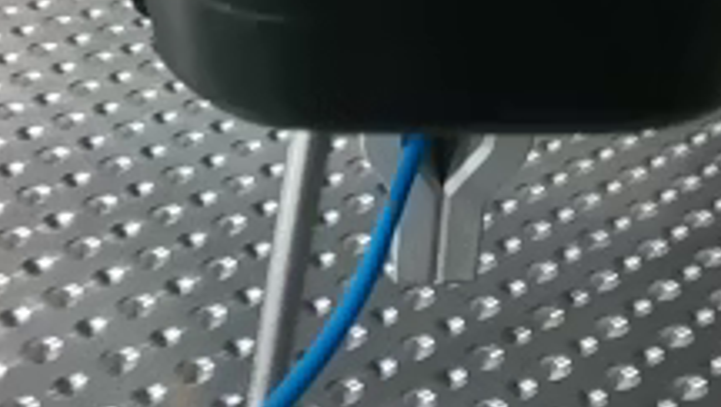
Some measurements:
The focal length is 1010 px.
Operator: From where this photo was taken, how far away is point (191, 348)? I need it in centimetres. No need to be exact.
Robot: 27 centimetres
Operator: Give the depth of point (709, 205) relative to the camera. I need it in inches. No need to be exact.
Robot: 14 inches
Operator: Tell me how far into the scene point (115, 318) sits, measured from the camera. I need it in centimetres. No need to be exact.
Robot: 28 centimetres
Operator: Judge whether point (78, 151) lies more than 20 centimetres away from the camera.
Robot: yep
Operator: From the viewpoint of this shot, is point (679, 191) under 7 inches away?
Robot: nope
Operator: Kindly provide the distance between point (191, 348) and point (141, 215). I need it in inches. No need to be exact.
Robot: 2 inches
